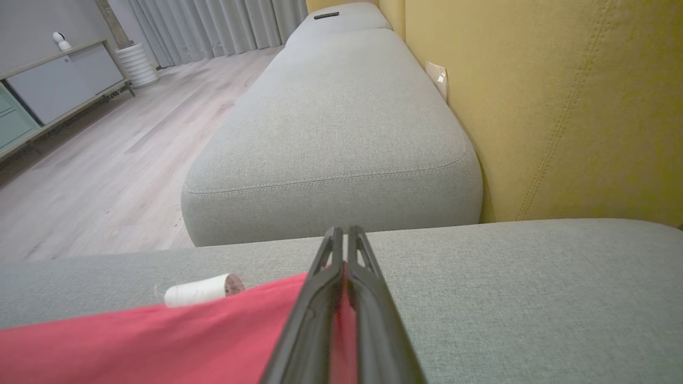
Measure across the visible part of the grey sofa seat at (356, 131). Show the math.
Physical size ≈ 49.9 cm
Opposite edges: (208, 144), (458, 123)
Size in pixels = sqrt((458 - 208)^2 + (144 - 123)^2) = 251 px
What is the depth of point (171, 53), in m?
3.224
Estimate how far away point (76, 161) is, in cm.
152.6
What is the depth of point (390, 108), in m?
0.525
